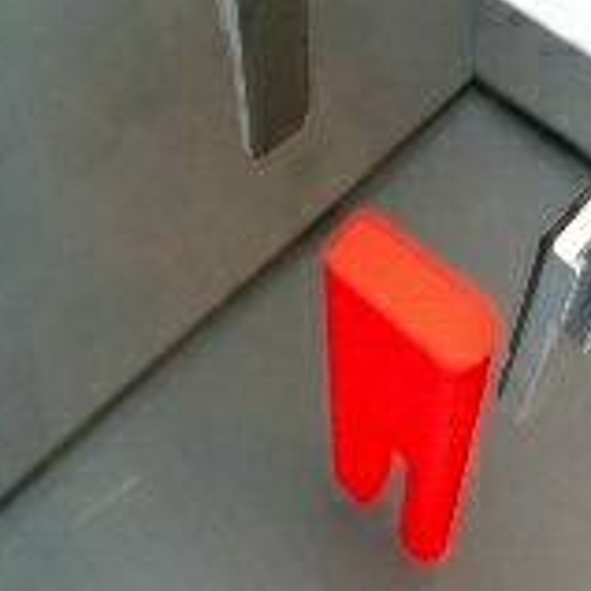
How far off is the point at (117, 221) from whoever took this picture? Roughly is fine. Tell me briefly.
It's roughly 27 centimetres from the lens.
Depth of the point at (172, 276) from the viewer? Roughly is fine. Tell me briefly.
Roughly 28 centimetres from the viewpoint.
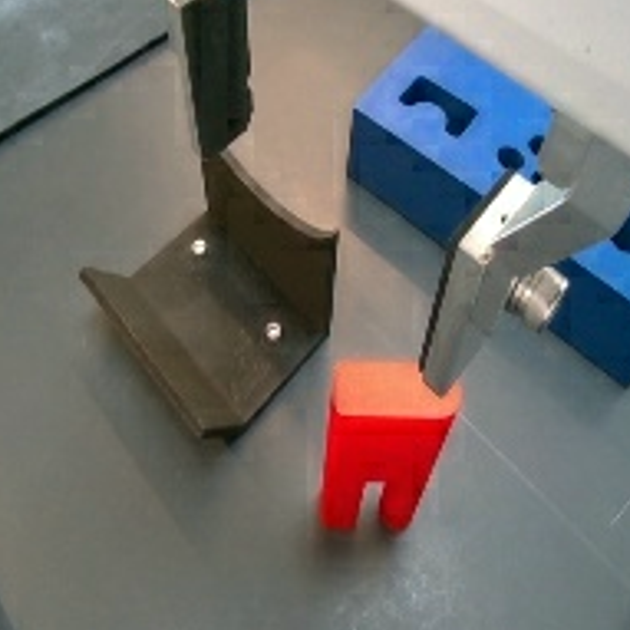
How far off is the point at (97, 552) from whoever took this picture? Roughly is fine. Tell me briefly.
It's roughly 28 centimetres from the lens.
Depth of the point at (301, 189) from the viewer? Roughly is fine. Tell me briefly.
Roughly 41 centimetres from the viewpoint.
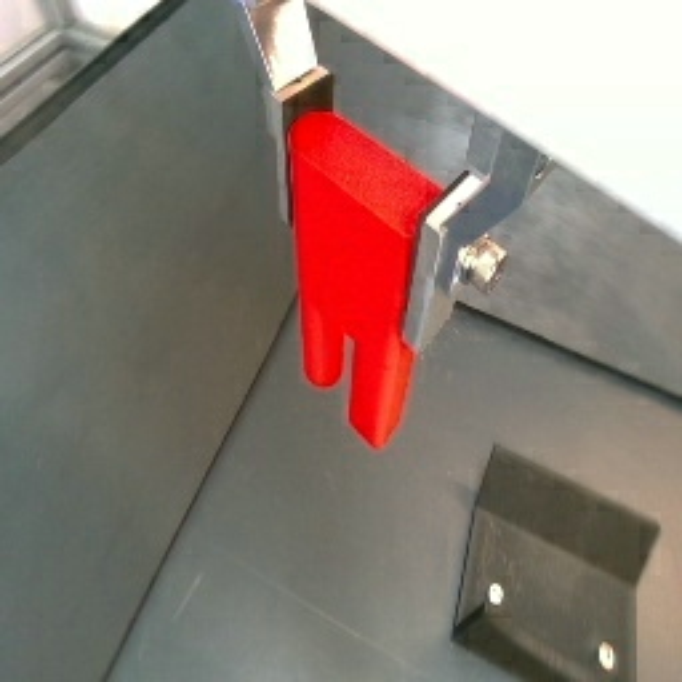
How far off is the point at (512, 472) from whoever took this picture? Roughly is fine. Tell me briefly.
It's roughly 32 centimetres from the lens.
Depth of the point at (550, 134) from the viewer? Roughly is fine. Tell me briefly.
Roughly 7 centimetres from the viewpoint.
